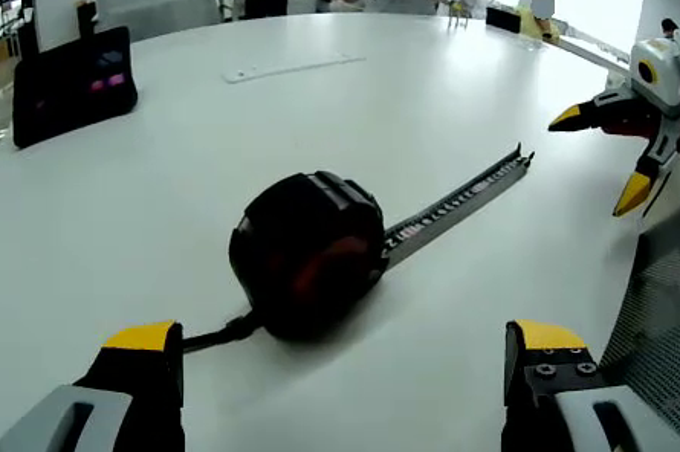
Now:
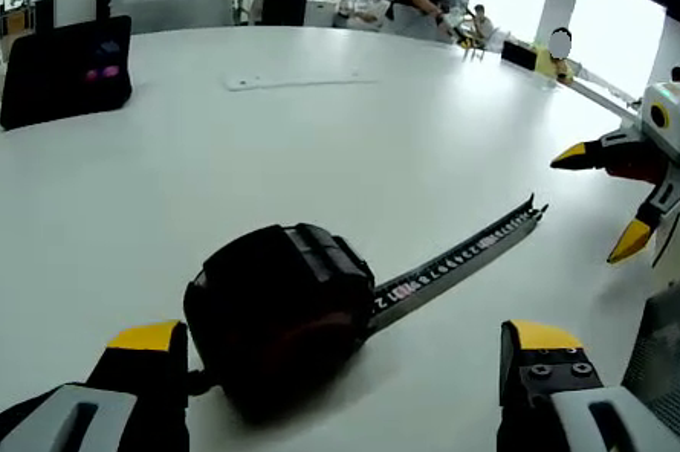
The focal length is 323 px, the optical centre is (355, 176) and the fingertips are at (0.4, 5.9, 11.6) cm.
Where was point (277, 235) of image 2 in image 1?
[301, 181]
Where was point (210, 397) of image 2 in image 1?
[252, 338]
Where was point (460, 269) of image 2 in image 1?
[458, 211]
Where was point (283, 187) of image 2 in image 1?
[292, 159]
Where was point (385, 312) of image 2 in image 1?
[395, 250]
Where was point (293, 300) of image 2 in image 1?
[319, 228]
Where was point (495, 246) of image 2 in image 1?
[488, 190]
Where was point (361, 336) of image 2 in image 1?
[376, 268]
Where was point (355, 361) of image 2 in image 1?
[372, 295]
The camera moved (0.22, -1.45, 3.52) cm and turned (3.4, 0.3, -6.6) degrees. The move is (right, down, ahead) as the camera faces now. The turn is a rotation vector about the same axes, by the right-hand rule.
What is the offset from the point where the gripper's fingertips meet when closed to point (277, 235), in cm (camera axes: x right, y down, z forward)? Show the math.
Same point in image 1: (301, 181)
Lens distortion: small
Without the rotation = (301, 181) rotated by (-3.4, -0.3, 6.6) degrees = (298, 194)
Disparity in y = 194 - 235 = -41 px
Pixels from centre = 194 - 176 = 18 px
Depth = (focal length * move down - pixels from centre * move ahead) / disparity = (323 * (-1.45) - 18 * 3.52) / (-41) = (-468.35 - 63.36) / (-41) = -531.71 / (-41) = 13.0 cm
Right of the camera = (x - centre x) * depth / focal length = (277 - 355) * 13.0 / 323 = -3.1 cm
Down from the camera = (y - centre y) * depth / focal length = (235 - 176) * 13.0 / 323 = 2.4 cm
From the fingertips = (right, down, depth) - fingertips = (-3.1, 2.4, 13.0) - (0.4, 5.9, 11.6) = (-3.5, -3.5, 1.4) cm
Between the fingers? no
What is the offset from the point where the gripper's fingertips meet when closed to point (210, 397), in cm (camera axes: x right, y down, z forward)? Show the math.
Same point in image 1: (252, 338)
Lens distortion: too large to triangulate
Depth by eye ≈ 12.6 cm
Right of the camera ≈ -7.5 cm
Down from the camera ≈ 11.5 cm
From the fingertips = (right, down, depth) - fingertips = (-7.5, 11.5, 12.6) - (0.4, 5.9, 11.6) = (-7.9, 5.6, 1.0) cm
Between the fingers? no
